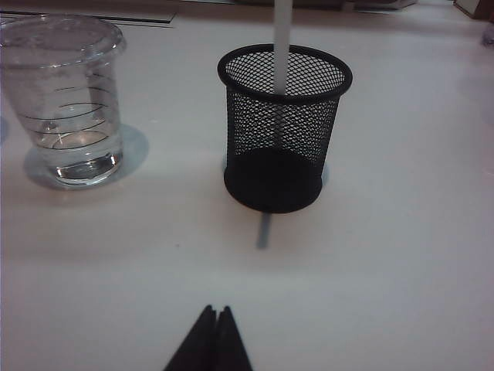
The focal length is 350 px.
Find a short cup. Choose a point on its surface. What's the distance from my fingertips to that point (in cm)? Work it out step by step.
Where the fingertips would meet: at (218, 321), depth ≈ 9.6 cm
Short cup: at (69, 100), depth ≈ 23.0 cm
Ahead = object depth - fingertip depth = 23.0 - 9.6 = 13.4 cm
Right of the fingertips ≈ -11.0 cm
Down from the fingertips ≈ -9.1 cm
Total distance = sqrt(ahead^2 + right^2 + down^2) = sqrt(13.4^2 + (-11.0)^2 + (-9.1)^2) = 19.6 cm
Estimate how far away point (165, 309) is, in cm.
20.7
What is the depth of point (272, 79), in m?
0.26
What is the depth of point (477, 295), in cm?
22.6
